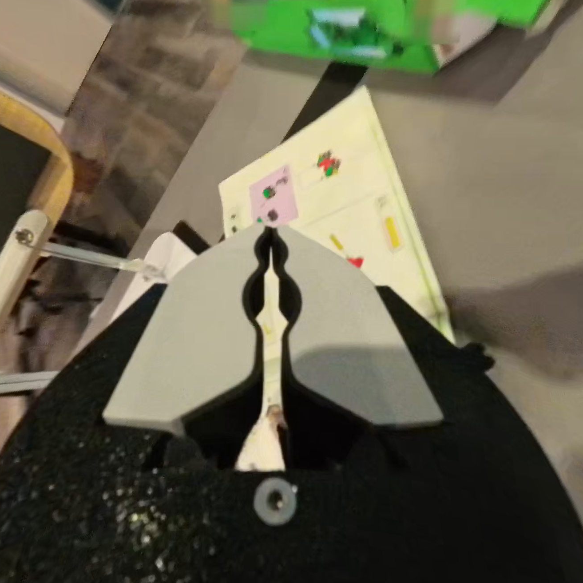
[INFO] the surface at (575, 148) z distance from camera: 207 mm.
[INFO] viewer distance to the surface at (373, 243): 264 mm.
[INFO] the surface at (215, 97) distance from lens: 1622 mm.
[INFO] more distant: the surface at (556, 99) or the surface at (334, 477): The surface at (556, 99).
